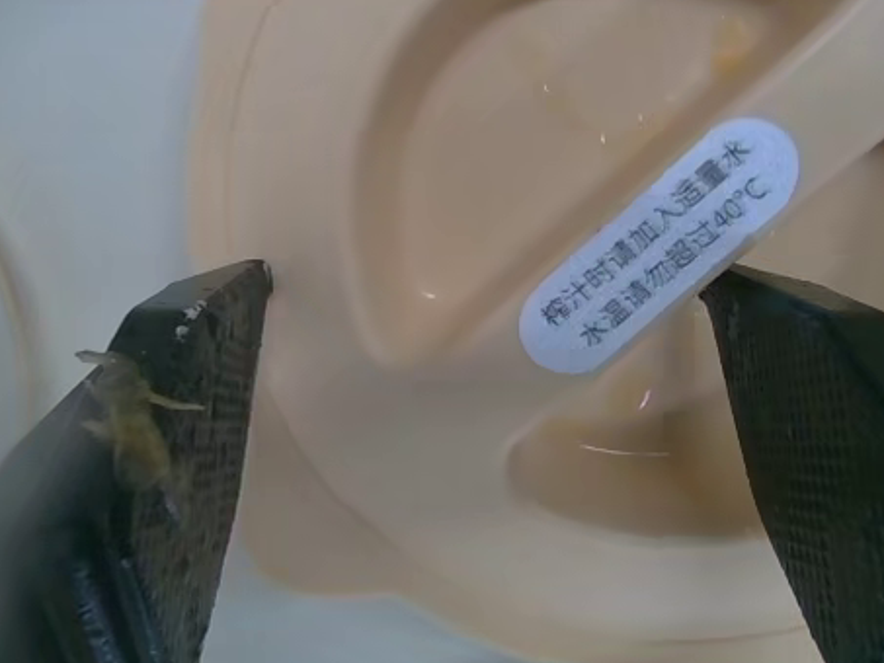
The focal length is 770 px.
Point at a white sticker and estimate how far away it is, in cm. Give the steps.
Pixel: (732, 184)
Endpoints: (535, 361), (788, 135)
Size in pixels = √((788 − 535)² + (361 − 135)²) = 339 px
Physical size ≈ 3.7 cm
Distance = focal length × physical size / size in pixels = 770 × 3.7 / 339 = 8.4 cm
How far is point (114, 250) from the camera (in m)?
0.112
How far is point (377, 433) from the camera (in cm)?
9.9
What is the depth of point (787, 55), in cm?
8.5
